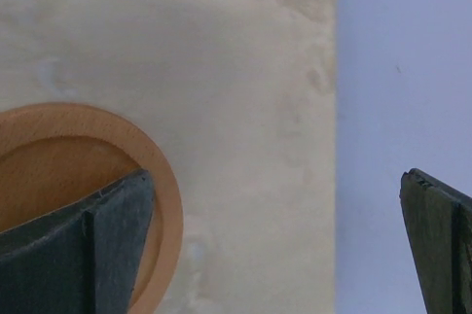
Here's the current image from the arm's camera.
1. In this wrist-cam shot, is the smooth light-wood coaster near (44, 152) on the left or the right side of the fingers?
My answer: left.
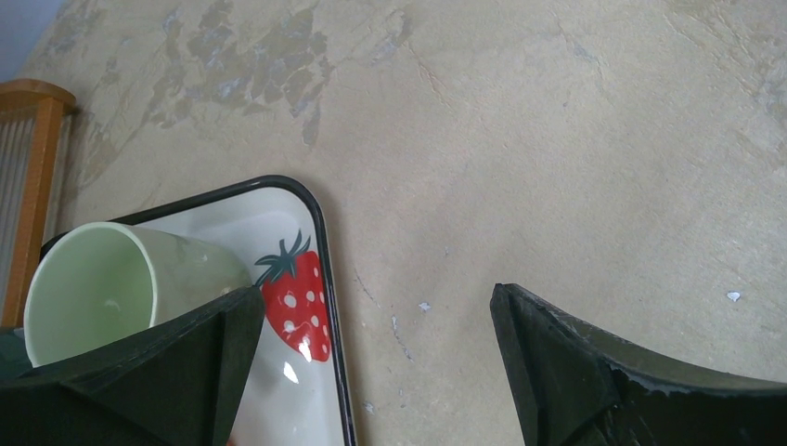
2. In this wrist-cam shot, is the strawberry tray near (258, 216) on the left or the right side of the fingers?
My answer: left.
